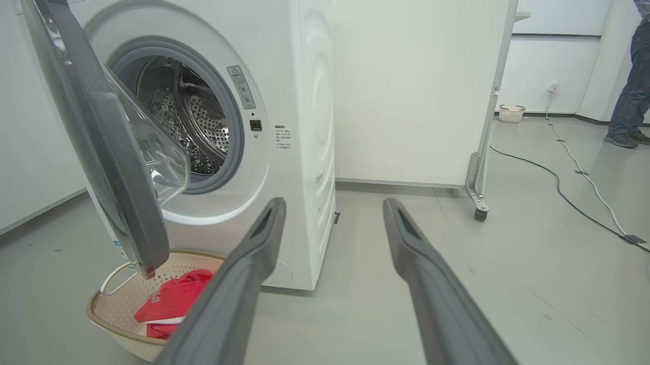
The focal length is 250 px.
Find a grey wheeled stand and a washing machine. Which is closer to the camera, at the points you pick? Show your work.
Grey wheeled stand: at (481, 211), depth ≈ 94.9 cm
Washing machine: at (217, 65), depth ≈ 44.3 cm
Comparison: 44.3 < 94.9
Closer: washing machine
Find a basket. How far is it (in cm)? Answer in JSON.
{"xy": [114, 305], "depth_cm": 54.1}
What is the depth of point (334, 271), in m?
0.763
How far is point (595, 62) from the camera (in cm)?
263.8
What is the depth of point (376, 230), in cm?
94.9
